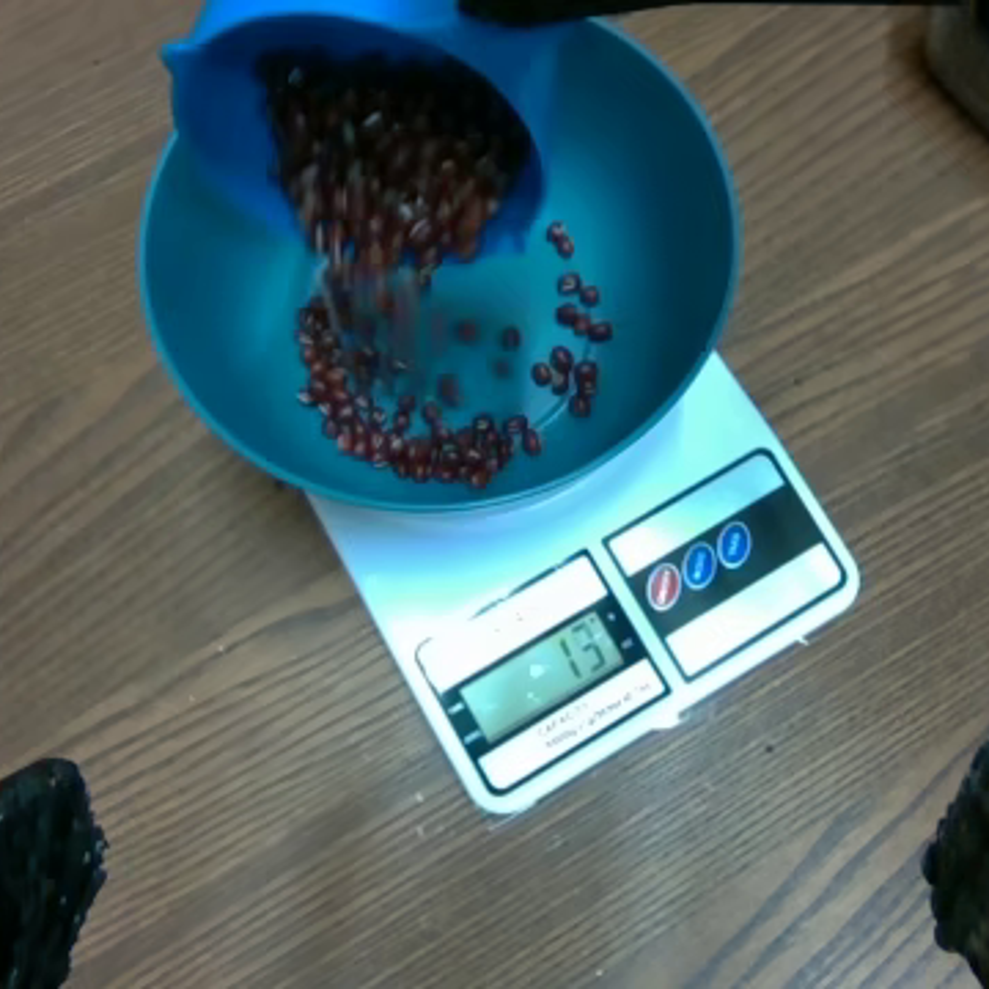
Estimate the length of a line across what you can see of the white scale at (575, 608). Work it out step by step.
Actual span ≈ 15.1 cm
Edges: (399, 664), (785, 453)
Apparent span = sqrt((785 - 399)^2 + (664 - 453)^2) = 440 px
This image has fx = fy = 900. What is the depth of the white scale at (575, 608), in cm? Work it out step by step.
Depth = focal length * actual span / apparent span = 900 * 15.1 / 440 = 30.9 cm
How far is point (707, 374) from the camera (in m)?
0.321
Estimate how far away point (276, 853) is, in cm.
29.6
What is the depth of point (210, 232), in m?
0.273
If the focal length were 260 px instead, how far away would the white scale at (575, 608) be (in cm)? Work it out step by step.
Depth = focal length * actual span / apparent span = 260 * 15.1 / 440 = 8.9 cm
